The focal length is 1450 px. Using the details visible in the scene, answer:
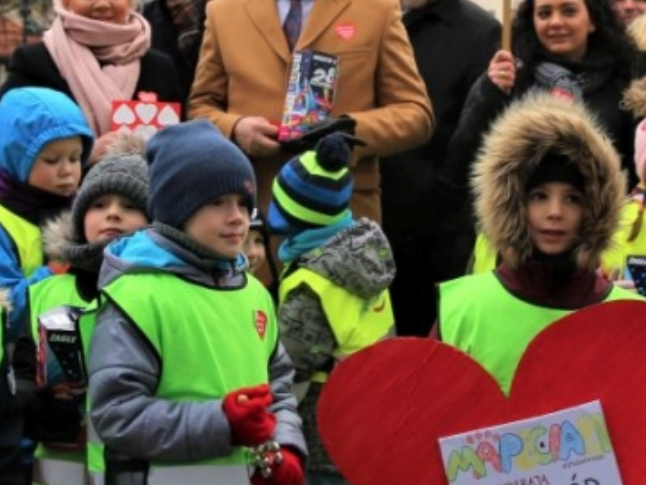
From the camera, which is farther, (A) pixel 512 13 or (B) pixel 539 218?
(A) pixel 512 13

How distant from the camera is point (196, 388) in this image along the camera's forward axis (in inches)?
138

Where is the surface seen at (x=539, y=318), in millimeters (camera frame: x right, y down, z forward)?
(559, 198, 3795)

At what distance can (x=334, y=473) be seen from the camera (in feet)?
15.6

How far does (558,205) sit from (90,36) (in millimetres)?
2059

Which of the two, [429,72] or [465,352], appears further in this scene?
[429,72]

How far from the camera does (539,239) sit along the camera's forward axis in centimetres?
382

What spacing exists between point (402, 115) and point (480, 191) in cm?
142

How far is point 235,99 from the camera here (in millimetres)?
5480

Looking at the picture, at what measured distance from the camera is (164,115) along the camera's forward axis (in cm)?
504

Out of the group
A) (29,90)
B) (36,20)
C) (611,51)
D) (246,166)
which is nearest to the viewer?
(246,166)

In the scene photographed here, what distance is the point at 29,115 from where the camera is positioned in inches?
171

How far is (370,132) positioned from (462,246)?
89 centimetres

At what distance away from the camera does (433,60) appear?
19.8ft

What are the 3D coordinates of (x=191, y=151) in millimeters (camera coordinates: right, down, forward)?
(-330, -227, 3600)

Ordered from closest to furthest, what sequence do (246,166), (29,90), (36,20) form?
(246,166), (29,90), (36,20)

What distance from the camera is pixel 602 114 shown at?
17.7 ft

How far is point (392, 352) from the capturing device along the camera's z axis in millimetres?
3624

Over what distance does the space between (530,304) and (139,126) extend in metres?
1.73

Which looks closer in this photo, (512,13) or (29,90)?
(29,90)

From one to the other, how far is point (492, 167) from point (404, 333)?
2285 millimetres

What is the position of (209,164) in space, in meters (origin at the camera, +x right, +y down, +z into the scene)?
(-0.28, -0.19, 3.57)

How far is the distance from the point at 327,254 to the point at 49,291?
0.95 meters
